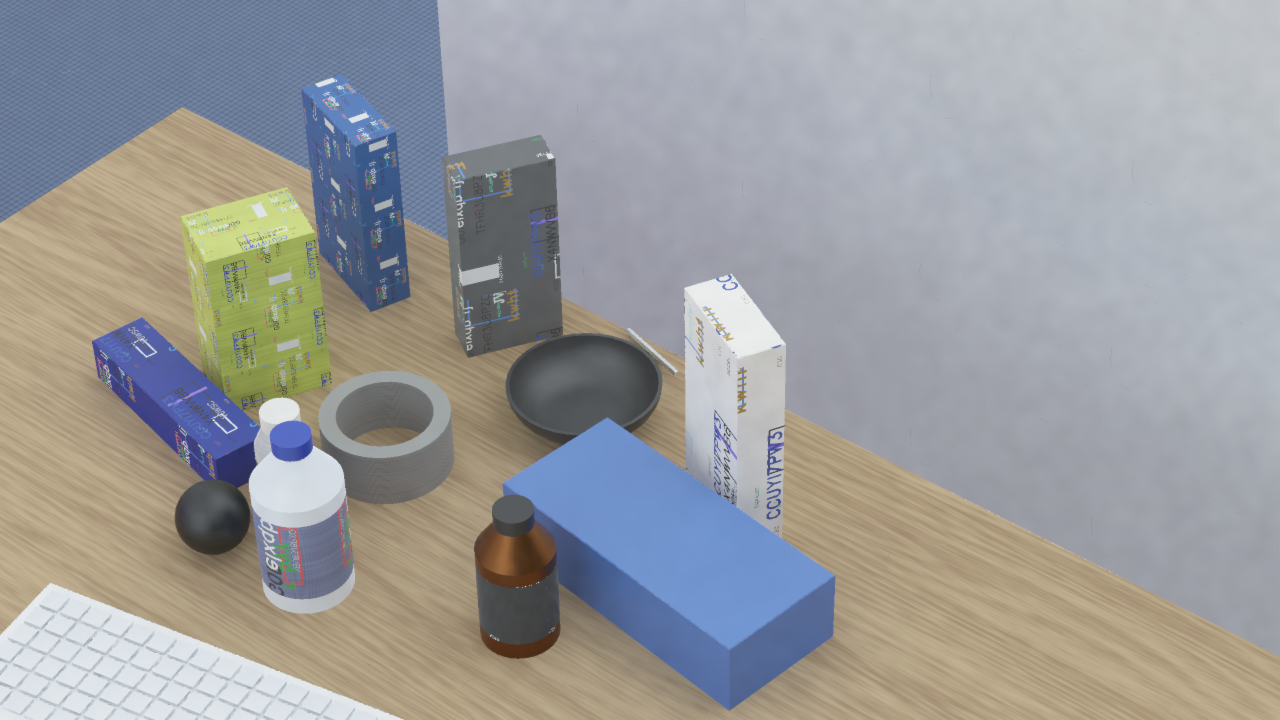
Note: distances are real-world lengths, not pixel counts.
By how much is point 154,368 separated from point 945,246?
74.3cm

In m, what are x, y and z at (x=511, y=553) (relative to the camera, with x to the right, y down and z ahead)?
(-0.091, 0.137, 2.042)

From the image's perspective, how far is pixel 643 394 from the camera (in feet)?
7.55

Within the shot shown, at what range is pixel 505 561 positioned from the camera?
204.3 cm

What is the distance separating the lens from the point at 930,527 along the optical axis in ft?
7.21

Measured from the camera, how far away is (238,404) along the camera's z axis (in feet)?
7.57

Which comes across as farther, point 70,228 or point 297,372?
point 70,228

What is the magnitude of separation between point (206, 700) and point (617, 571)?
30.6cm

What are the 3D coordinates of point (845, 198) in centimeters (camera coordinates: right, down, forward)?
(19.0, -14.9, 266.5)

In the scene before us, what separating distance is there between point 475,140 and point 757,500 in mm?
932

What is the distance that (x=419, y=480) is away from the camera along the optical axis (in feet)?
7.29

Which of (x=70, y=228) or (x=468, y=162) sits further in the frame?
(x=70, y=228)

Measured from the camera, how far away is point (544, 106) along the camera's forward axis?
2.88 metres

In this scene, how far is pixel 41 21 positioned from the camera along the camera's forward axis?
3966mm

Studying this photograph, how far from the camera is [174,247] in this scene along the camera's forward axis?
247.8 centimetres

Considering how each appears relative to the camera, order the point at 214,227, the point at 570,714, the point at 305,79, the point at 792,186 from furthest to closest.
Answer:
the point at 305,79, the point at 792,186, the point at 214,227, the point at 570,714

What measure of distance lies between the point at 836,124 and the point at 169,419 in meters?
0.71
